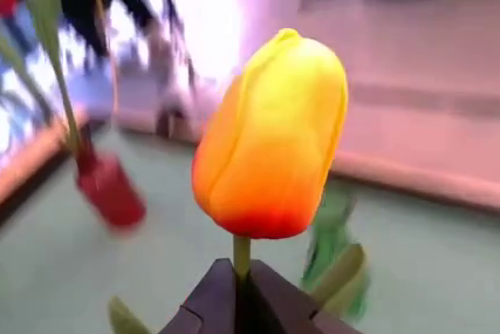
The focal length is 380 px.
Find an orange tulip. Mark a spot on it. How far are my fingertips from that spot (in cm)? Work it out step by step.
Where the fingertips would meet: at (248, 275), depth ≈ 10.9 cm
Orange tulip: at (269, 141), depth ≈ 8.3 cm
Ahead = object depth - fingertip depth = 8.3 - 10.9 = -2.6 cm
Right of the fingertips ≈ 0.2 cm
Down from the fingertips ≈ -3.4 cm
Total distance = √(ahead² + right² + down²) = √((-2.6)² + 0.2² + (-3.4)²) = 4.3 cm
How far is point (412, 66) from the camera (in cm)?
188.9
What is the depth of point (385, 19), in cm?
223.2
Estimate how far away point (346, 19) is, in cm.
236.5
